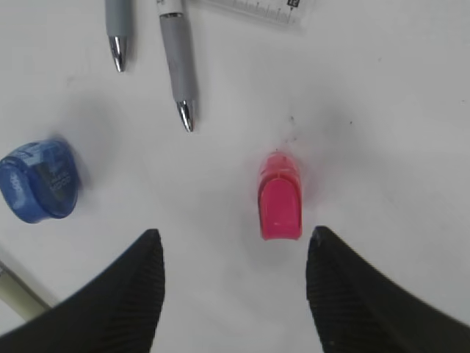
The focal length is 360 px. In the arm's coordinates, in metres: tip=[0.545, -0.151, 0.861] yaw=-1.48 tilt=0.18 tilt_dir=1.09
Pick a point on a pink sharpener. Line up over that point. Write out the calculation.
Pink sharpener: at (280, 202)
Going straight down, the gripper lands at: (250, 166)
Offset right in the image ~ 0.016 m
Offset up in the image ~ -0.003 m
Image right, in the arm's axes = (cos(yaw), sin(yaw)) = (cos(-1.48), sin(-1.48)) = (0.091, -0.996)
Image up, in the arm's axes = (-sin(yaw), cos(yaw)) = (0.996, 0.091)
Move = offset right * image right + offset up * image up = 0.016 * (0.091, -0.996) + (-0.003) * (0.996, 0.091) = (-0.002, -0.016) m
Goal = tip + move = (0.545, -0.151) + (-0.002, -0.016) = (0.543, -0.167) m
Distance to move = sqrt((-0.002)**2 + (-0.016)**2) = 0.016 m
Lined up before moving (within 0.02 m)? 0.016 < 0.02, so yes
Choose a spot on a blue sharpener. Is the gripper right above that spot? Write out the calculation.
Blue sharpener: at (41, 181)
Going straight down, the gripper lands at: (250, 166)
Offset right in the image ~ -0.097 m
Offset up in the image ~ -0.002 m
Image right, in the arm's axes = (cos(yaw), sin(yaw)) = (cos(-1.48), sin(-1.48)) = (0.091, -0.996)
Image up, in the arm's axes = (-sin(yaw), cos(yaw)) = (0.996, 0.091)
Move = offset right * image right + offset up * image up = -0.097 * (0.091, -0.996) + (-0.002) * (0.996, 0.091) = (-0.011, 0.096) m
Goal = tip + move = (0.545, -0.151) + (-0.011, 0.096) = (0.534, -0.055) m
Distance to move = sqrt((-0.011)**2 + 0.096**2) = 0.097 m
Lined up (within 0.02 m)? 0.097 >= 0.02, so no
